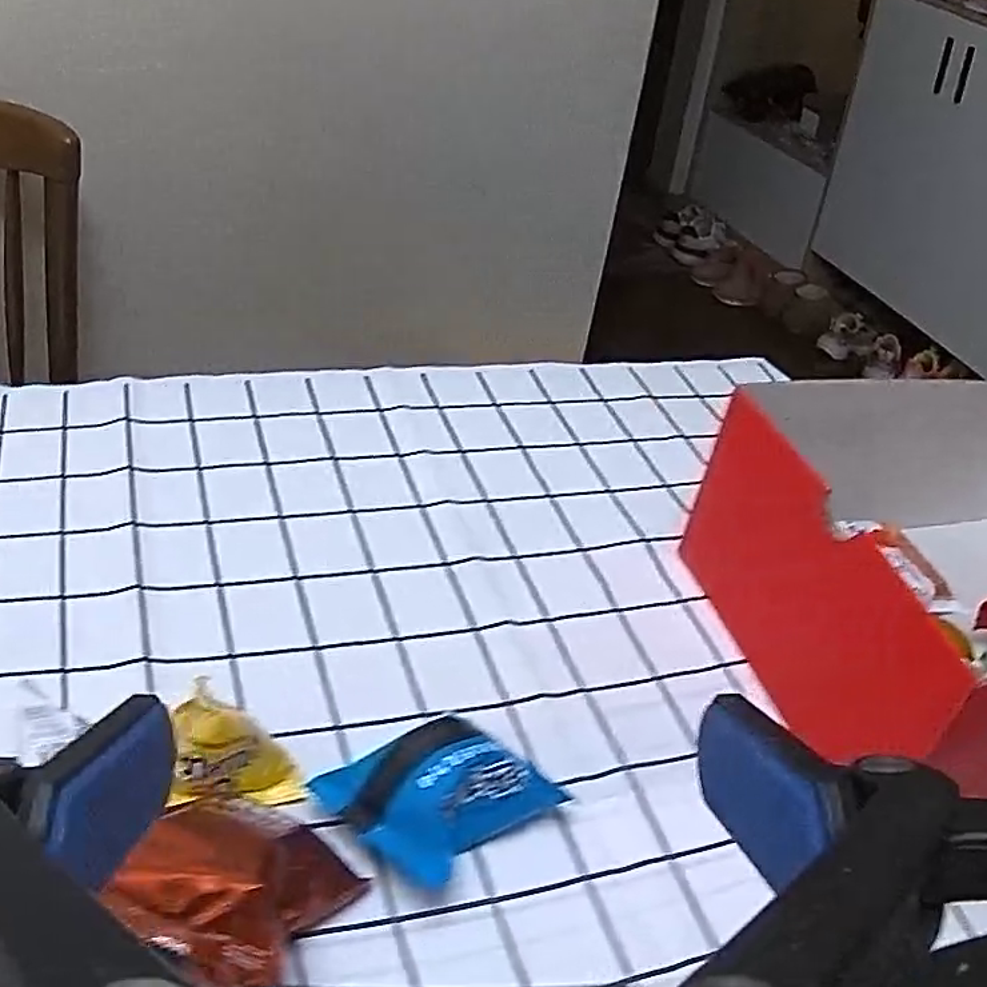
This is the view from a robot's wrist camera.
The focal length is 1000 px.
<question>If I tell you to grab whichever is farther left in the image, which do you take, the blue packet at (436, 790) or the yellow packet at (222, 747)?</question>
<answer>the yellow packet</answer>
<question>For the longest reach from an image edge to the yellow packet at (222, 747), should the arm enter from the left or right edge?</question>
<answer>right</answer>
